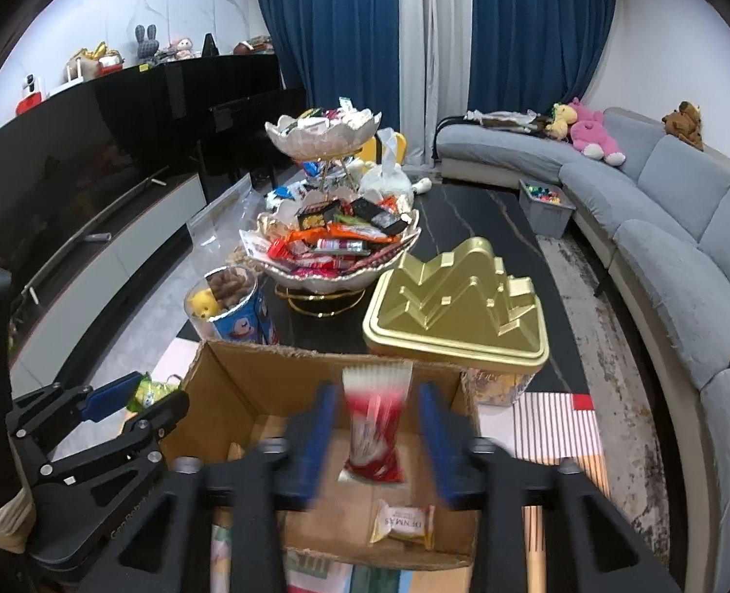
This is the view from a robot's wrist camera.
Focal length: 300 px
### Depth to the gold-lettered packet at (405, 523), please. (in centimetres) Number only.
21.8

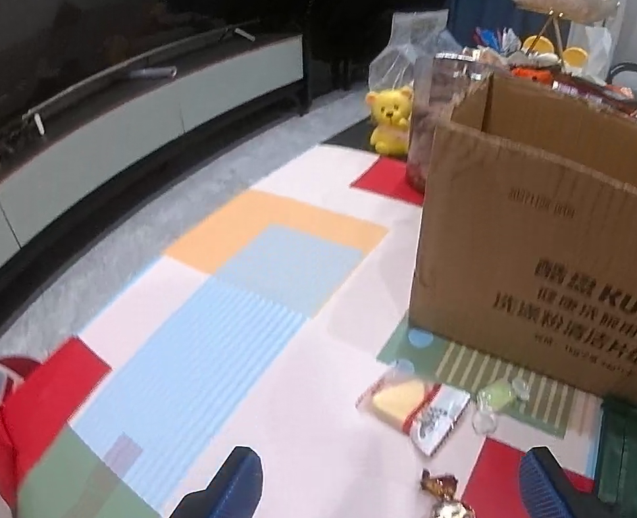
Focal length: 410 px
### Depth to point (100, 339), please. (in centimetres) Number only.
29.4

